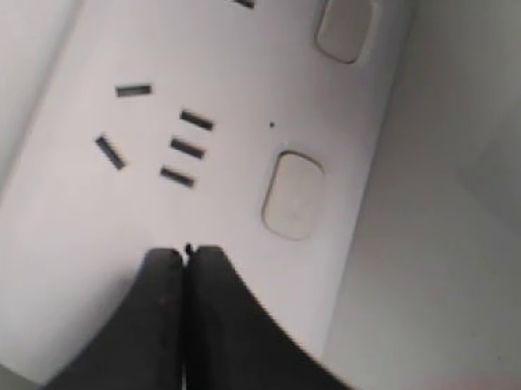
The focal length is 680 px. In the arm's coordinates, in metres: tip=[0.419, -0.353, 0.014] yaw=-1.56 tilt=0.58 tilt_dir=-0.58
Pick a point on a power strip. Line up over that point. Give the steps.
Power strip: at (61, 217)
Going straight down, the gripper lands at: (126, 302)
Offset right in the picture ≈ -0.019 m
Offset up in the picture ≈ 0.019 m
Picture right, in the arm's axes = (cos(yaw), sin(yaw)) = (cos(-1.56), sin(-1.56)) = (0.011, -1.000)
Picture up, in the arm's axes = (-sin(yaw), cos(yaw)) = (1.000, 0.011)
Move = offset right × picture right + offset up × picture up = -0.019 × (0.011, -1.000) + 0.019 × (1.000, 0.011) = (0.019, 0.019) m
New position = tip + move = (0.419, -0.353) + (0.019, 0.019) = (0.438, -0.334) m
Distance to move = √(0.019² + 0.019²) = 0.027 m
Lined up already (within 0.02 m)? 0.027 ≥ 0.02, so no
